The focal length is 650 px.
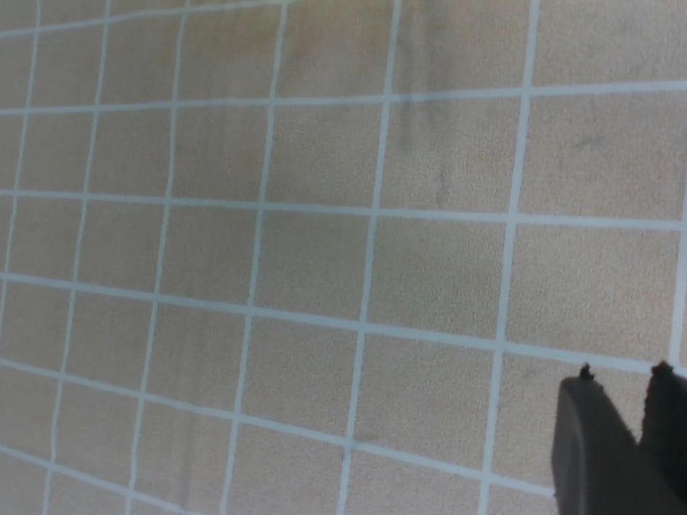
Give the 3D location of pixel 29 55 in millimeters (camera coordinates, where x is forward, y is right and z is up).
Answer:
(328, -154, 99)

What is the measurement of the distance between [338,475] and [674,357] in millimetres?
115

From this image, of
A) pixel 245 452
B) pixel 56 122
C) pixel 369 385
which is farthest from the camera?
pixel 56 122

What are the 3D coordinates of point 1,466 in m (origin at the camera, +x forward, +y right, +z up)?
(0.311, -0.161, -0.098)

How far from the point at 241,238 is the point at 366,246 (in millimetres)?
55

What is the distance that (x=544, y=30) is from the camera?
20.3 centimetres

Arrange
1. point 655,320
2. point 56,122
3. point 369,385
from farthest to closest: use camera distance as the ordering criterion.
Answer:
point 56,122 > point 369,385 > point 655,320

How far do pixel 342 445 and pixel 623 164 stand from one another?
12.9 cm

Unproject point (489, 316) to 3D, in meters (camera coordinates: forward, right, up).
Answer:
(0.203, 0.046, -0.019)

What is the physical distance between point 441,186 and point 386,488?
10.2 cm

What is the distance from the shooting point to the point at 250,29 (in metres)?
0.26

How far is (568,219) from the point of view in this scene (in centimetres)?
19.4

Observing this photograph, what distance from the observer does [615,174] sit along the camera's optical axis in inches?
7.44

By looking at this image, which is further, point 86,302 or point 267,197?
point 86,302

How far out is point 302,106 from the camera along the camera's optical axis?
0.25 m

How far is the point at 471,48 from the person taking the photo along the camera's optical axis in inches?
8.45

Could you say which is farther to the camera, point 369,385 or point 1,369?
point 1,369

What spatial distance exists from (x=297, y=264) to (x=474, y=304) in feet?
0.23

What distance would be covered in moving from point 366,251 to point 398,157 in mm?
34

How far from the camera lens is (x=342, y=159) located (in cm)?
23.5

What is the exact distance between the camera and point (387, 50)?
0.755 ft

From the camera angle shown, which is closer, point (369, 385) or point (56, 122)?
point (369, 385)

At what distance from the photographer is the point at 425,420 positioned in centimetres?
21.1
